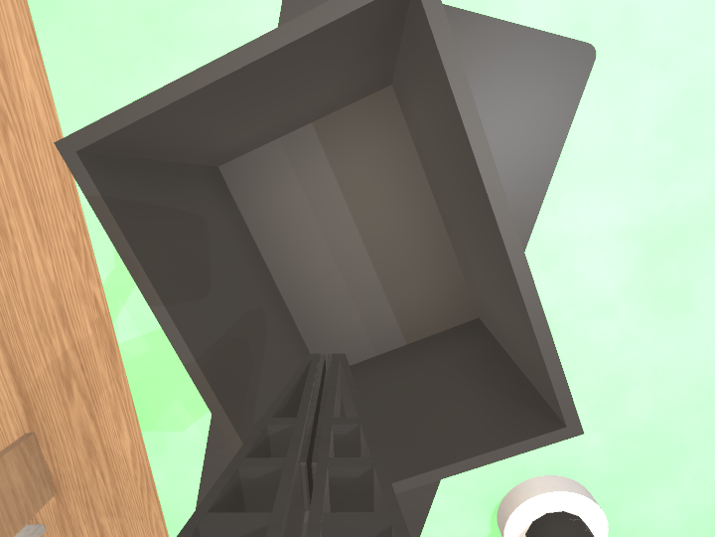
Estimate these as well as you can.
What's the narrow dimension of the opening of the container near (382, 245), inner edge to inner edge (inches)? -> 5 inches.
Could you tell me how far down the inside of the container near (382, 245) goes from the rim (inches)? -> 5 inches.
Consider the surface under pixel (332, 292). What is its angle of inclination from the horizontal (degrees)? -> 0 degrees.
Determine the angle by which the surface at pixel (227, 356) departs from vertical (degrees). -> 0 degrees.
